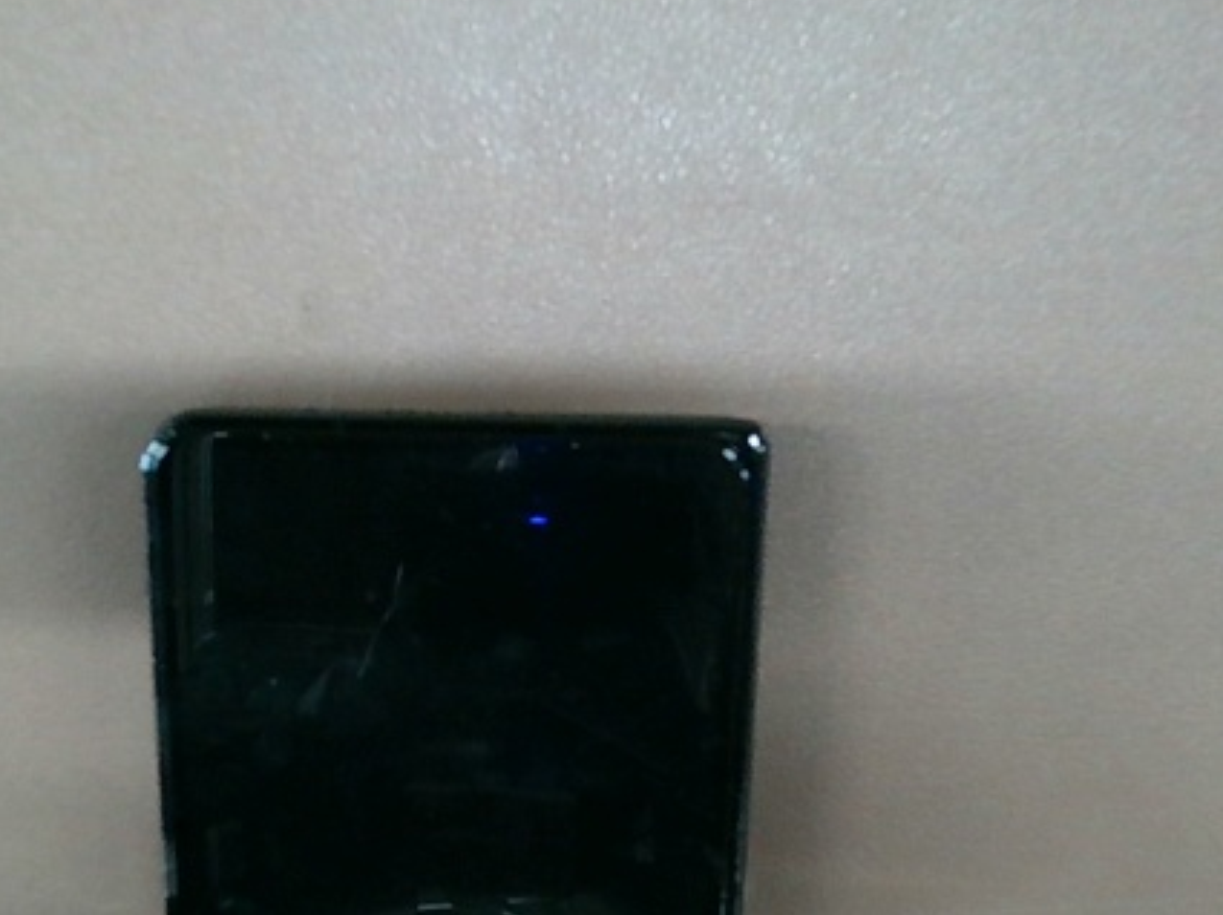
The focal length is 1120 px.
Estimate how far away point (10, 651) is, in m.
0.143
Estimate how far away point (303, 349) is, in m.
0.133
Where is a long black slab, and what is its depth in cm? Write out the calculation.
Pixel: (461, 726)
Edge pixels: (162, 827), (743, 827)
Size in the image = 743 − 162 = 581 px
True size ≈ 6.9 cm
Distance from the camera = focal length × true size ÷ size in the image = 1120 × 6.9 ÷ 581 = 13.3 cm
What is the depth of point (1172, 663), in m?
0.137
